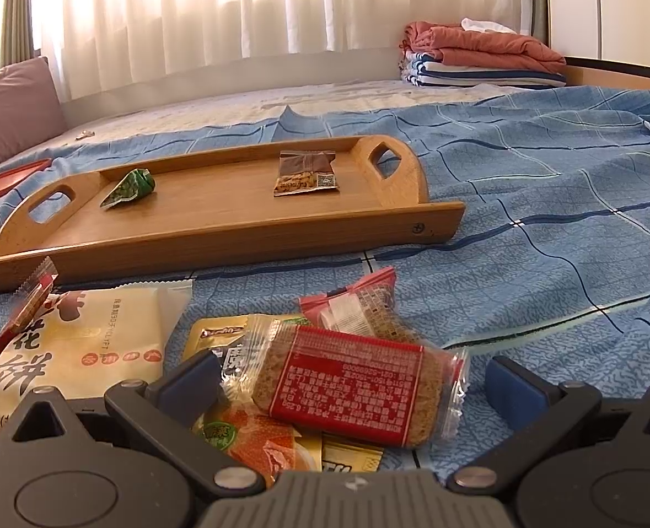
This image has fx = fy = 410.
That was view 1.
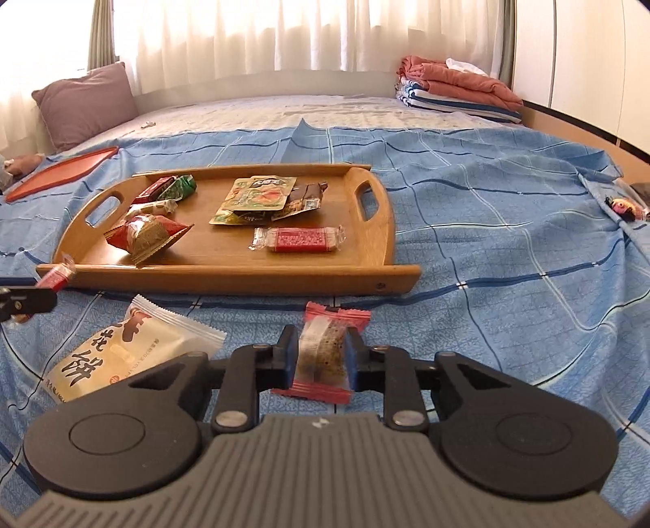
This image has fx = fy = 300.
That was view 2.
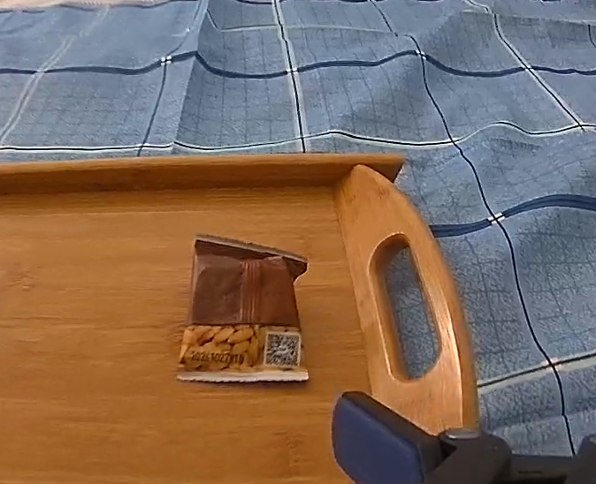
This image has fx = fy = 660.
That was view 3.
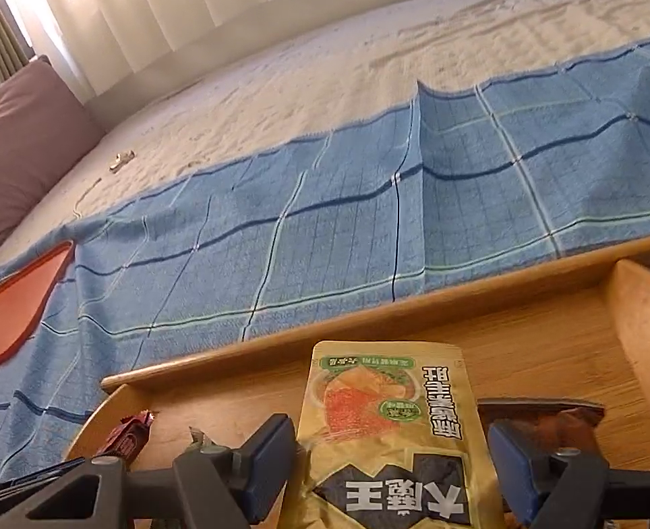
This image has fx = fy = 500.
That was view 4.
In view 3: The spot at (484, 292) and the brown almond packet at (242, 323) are twelve centimetres apart.
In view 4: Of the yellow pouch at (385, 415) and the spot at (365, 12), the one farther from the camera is the spot at (365, 12).
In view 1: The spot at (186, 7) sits one hundred thirty-seven centimetres from the camera.
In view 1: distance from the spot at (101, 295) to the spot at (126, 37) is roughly one hundred seventy-three centimetres
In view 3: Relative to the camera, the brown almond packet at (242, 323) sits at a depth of twenty-eight centimetres.
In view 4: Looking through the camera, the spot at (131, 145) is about one hundred fifteen centimetres away.
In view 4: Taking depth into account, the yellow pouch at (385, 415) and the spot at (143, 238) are forty-nine centimetres apart.
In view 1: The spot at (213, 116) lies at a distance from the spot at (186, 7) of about eighty-one centimetres.
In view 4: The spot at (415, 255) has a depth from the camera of thirty-three centimetres.
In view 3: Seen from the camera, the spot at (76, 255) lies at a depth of thirty-two centimetres.
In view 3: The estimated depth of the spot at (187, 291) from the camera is thirty-one centimetres.
